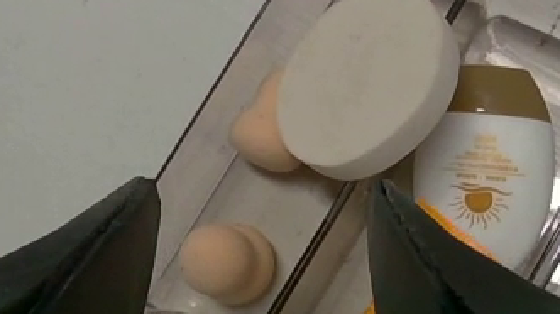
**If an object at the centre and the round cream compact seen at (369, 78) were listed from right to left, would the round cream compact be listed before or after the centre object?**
before

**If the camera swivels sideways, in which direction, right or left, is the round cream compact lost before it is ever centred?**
left

